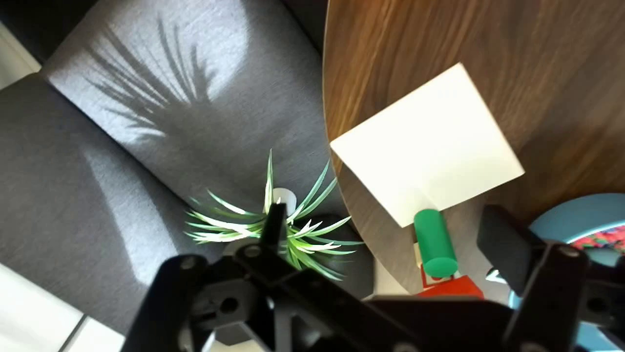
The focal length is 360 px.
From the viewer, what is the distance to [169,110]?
1.021m

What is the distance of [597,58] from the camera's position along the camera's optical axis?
254 mm

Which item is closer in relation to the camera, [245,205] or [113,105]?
[113,105]

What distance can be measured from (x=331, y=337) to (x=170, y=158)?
1.146m

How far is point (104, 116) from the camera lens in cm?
107.1

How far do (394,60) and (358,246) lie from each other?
0.955 m

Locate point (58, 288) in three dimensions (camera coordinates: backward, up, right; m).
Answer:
(-1.022, -0.317, -0.732)

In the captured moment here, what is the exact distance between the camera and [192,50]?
3.015ft

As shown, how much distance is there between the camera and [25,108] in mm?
990

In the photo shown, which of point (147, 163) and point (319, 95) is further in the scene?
point (147, 163)

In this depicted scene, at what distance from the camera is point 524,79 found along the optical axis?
0.269m

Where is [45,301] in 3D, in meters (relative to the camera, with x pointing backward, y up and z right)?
(-1.051, -0.365, -0.791)

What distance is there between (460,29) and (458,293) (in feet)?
0.677

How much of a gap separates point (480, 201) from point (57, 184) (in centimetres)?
106.1

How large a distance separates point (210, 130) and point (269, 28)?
33.0 centimetres

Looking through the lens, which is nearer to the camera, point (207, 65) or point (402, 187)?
point (402, 187)

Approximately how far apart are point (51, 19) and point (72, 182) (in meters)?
0.768

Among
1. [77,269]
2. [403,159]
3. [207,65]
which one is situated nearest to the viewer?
[403,159]

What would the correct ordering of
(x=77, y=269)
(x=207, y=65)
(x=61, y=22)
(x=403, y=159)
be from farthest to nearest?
1. (x=61, y=22)
2. (x=77, y=269)
3. (x=207, y=65)
4. (x=403, y=159)

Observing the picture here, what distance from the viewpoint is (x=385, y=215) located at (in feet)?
1.186

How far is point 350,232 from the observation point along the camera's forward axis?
1.159 m

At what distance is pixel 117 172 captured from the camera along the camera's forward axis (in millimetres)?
1084

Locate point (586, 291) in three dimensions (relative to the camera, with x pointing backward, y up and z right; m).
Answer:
(-0.093, -0.029, 0.070)
